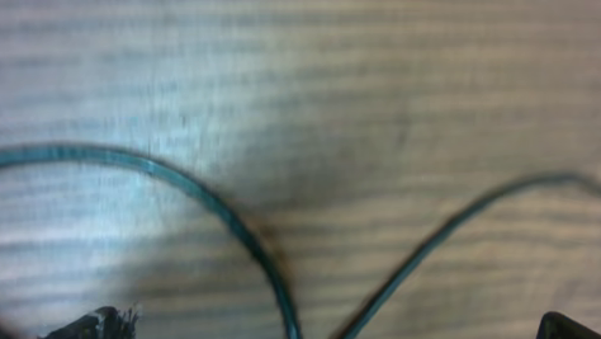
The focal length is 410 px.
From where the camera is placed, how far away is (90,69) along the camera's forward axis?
0.469 feet

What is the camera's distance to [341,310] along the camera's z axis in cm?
15.7

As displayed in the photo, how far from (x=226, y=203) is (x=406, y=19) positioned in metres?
0.102

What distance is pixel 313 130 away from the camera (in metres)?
0.157

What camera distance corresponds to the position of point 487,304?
0.170 meters

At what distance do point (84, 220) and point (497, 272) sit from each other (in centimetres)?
16.2

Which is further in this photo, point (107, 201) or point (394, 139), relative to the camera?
point (394, 139)

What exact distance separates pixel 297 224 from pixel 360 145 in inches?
1.54

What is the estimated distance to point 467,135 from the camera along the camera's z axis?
0.555ft

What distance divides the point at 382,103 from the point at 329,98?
0.072 ft

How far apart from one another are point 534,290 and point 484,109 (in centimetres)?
8.4

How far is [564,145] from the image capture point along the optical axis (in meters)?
0.179

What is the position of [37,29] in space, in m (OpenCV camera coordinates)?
(-0.084, -0.045, 0.140)

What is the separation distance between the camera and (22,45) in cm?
13.9

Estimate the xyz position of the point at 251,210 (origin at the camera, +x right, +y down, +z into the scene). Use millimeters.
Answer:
(-17, 15, 152)

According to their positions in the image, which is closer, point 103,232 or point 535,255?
point 103,232

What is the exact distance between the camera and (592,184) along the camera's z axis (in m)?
0.181

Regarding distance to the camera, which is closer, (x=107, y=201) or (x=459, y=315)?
(x=107, y=201)

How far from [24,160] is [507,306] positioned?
19.2 cm

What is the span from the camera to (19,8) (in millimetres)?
140

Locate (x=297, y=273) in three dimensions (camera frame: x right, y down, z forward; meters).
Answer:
(-0.001, 0.039, 0.154)
